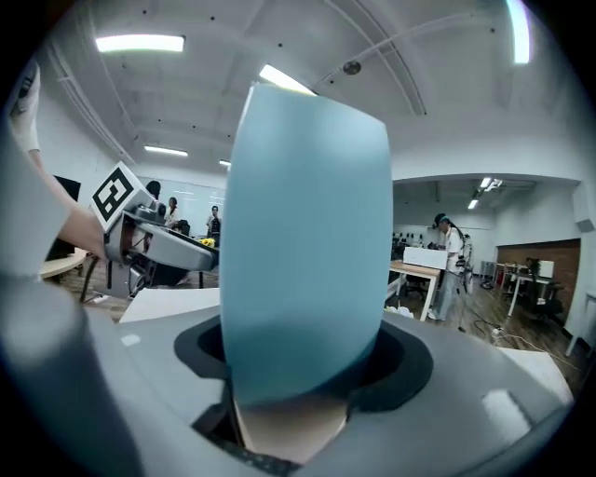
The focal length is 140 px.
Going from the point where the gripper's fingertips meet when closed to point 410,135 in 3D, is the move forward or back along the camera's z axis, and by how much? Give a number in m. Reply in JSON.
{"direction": "forward", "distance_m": 1.652}

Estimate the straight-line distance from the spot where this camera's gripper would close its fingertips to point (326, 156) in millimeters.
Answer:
103

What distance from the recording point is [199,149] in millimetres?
3651

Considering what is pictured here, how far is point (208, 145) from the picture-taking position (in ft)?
11.698

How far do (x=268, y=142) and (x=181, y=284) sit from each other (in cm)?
277.9

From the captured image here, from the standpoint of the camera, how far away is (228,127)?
9.726 ft

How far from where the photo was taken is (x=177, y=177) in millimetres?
3487

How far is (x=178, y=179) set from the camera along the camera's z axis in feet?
11.532

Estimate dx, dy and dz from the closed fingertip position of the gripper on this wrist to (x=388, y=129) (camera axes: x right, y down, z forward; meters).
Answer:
(1.690, -2.088, 1.938)

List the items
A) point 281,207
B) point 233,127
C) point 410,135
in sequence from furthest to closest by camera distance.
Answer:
point 233,127 → point 410,135 → point 281,207

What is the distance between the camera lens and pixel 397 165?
2014mm

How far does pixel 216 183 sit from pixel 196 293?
5057 mm

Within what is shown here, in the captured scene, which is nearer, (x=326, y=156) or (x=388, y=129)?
(x=326, y=156)

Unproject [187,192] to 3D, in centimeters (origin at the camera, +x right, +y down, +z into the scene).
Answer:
(-369.4, -144.3, 377.2)

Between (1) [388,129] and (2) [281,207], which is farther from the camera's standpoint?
(1) [388,129]

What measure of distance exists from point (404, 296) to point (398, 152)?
2.713 metres

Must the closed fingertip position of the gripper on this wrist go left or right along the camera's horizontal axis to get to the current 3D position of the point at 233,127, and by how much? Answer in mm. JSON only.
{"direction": "left", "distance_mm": 1785}

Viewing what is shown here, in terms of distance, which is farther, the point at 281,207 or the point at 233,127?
the point at 233,127

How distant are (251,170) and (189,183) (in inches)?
214.91

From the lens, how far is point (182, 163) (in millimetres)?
3488

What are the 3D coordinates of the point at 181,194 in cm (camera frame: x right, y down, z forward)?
(-386.3, -136.6, 365.0)

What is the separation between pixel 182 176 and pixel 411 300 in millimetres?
6848

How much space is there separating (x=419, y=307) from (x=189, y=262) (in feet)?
9.545

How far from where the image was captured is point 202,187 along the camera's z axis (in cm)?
406.1

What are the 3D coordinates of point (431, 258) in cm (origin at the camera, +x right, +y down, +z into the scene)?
(176.4, 29.8, 148.0)

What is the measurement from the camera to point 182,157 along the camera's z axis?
11.299 ft

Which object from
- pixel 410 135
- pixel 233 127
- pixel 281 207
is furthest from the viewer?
pixel 233 127
